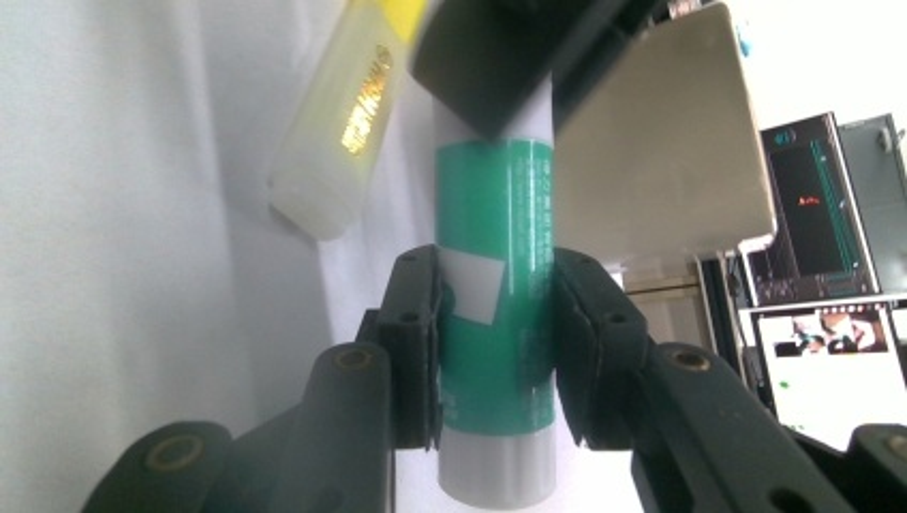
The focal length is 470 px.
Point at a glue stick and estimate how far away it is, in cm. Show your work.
Location: (493, 178)
Edge pixels: (445, 295), (550, 294)
Apparent size = √((550 - 445)² + (295 - 294)²) = 105 px
Actual size ≈ 1.9 cm
Distance = focal length · actual size / apparent size = 470 · 1.9 / 105 = 8.5 cm
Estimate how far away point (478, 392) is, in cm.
8.3
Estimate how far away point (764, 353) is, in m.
1.326
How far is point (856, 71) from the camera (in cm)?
224.3
